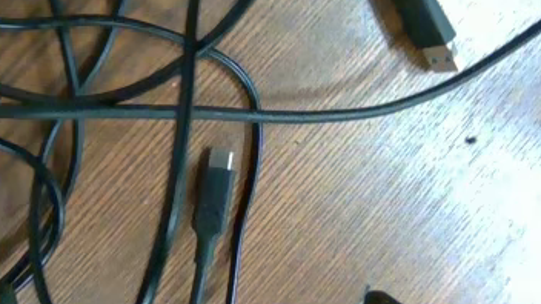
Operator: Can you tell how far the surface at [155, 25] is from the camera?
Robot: I'd say 16.5 cm.
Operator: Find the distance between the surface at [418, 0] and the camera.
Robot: 19.5 cm.
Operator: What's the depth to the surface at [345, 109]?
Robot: The camera is 20.0 cm from the surface at [345, 109].
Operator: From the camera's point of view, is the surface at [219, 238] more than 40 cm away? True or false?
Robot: false
